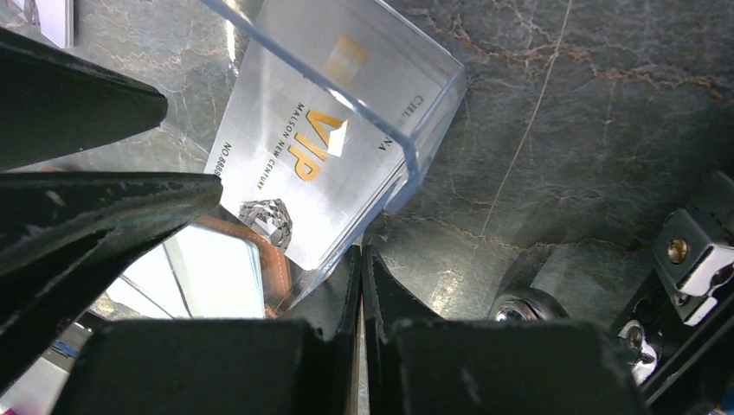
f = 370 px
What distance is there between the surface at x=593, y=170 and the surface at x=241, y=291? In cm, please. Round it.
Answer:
16 centimeters
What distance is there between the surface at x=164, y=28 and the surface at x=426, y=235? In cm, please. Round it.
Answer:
12 centimeters
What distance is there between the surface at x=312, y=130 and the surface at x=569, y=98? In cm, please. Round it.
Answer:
7 centimeters
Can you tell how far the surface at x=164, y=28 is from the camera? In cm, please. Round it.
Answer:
14 centimeters
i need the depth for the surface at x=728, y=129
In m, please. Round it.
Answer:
0.09 meters
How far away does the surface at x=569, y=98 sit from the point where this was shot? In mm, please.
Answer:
100 millimeters
